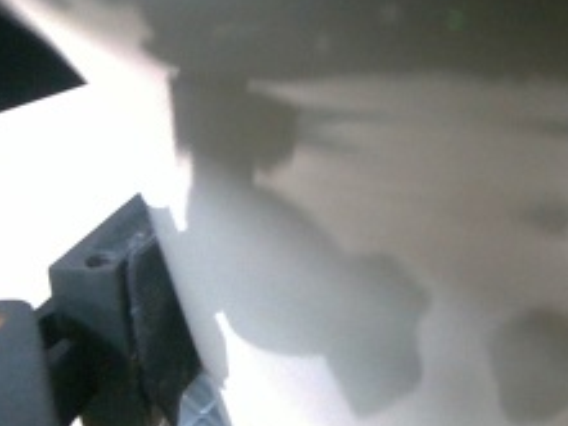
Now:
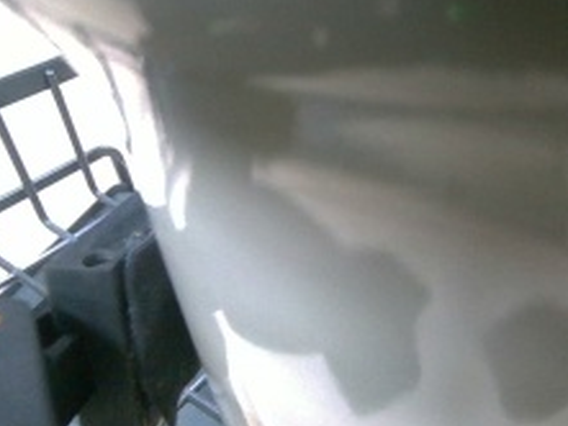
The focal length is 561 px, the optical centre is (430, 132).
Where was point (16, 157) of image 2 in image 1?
hidden
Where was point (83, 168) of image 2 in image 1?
hidden
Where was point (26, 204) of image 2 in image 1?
hidden
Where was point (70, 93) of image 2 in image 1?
hidden
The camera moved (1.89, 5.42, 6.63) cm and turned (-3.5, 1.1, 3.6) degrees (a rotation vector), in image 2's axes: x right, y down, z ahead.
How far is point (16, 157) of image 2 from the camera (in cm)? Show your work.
Same point in image 1: hidden, so can't triangulate
Depth by eye ~ 18.8 cm
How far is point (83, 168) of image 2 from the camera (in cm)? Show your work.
Same point in image 1: hidden, so can't triangulate
Depth by eye ~ 21.1 cm
